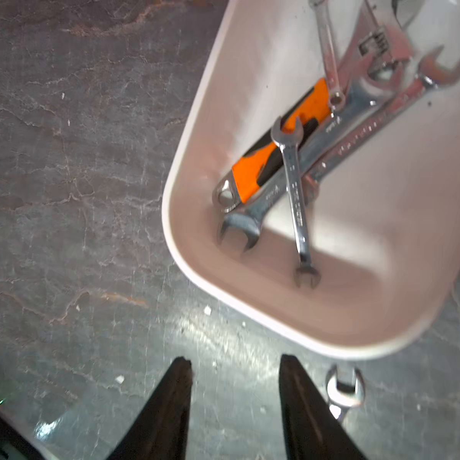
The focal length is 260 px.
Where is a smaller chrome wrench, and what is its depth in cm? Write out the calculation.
Location: (286, 141)
Edges: (286, 133), (303, 275)
Size in the image = √((303 − 286)² + (275 − 133)²) = 143 px
Physical size ≈ 10.3 cm
Distance = focal length × physical size ÷ size in the image = 260 × 10.3 ÷ 143 = 18.7 cm
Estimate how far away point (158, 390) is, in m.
0.076
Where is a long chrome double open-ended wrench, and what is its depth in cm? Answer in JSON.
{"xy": [245, 219], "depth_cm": 21.1}
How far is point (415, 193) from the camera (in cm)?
18.4
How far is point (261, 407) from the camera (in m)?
0.218
